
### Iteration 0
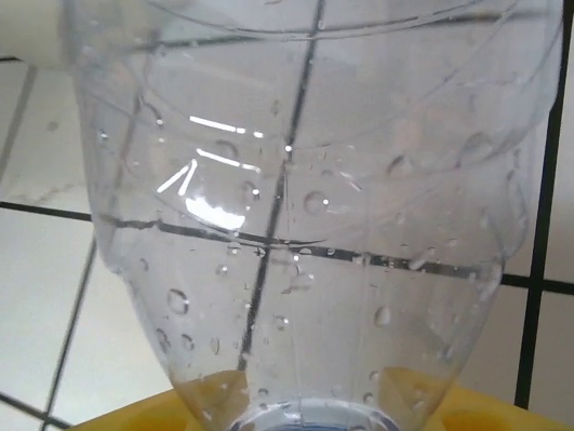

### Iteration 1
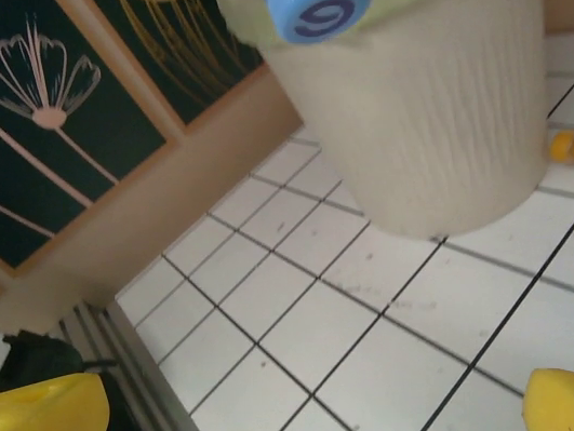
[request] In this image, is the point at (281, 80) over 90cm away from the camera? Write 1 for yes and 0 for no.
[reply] 0
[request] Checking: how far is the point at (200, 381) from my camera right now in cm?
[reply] Looks like 45.6cm.
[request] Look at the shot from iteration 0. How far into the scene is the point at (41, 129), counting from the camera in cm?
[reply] Roughly 26.7cm from the viewpoint.
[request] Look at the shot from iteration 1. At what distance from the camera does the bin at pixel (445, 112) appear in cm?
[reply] The bin at pixel (445, 112) sits about 33.6cm away.
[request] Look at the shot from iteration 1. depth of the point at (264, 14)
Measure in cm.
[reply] 30.9cm.
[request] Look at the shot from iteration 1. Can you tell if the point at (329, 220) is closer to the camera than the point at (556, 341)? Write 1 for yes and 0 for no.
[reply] 0
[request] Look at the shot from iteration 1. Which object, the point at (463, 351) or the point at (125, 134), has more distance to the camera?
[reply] The point at (125, 134) is the farther one.
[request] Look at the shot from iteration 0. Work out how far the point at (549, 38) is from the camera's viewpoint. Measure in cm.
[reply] Around 15.1cm.
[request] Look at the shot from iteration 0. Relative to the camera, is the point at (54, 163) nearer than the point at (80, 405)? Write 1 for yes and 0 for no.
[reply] 0
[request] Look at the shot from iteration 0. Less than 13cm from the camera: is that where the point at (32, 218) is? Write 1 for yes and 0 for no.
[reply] 0
